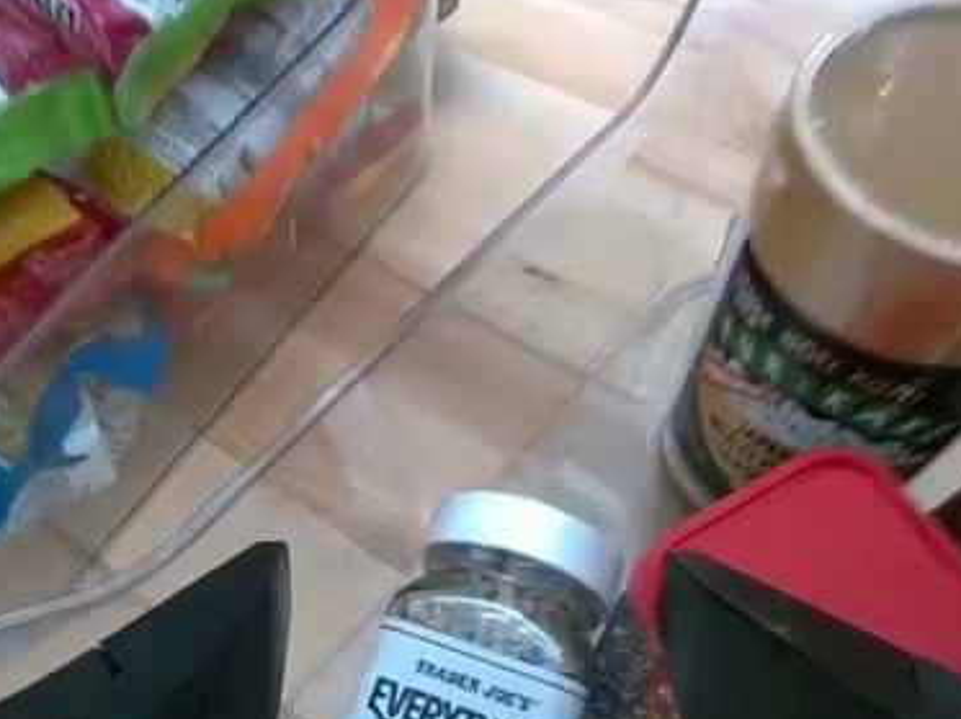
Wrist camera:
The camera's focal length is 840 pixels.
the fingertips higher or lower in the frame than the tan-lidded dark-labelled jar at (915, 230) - lower
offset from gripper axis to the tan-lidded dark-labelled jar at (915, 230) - right by 62 millimetres, then up by 42 millimetres
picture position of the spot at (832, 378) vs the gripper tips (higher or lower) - higher
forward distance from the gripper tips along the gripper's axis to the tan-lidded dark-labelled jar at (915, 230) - 24 millimetres
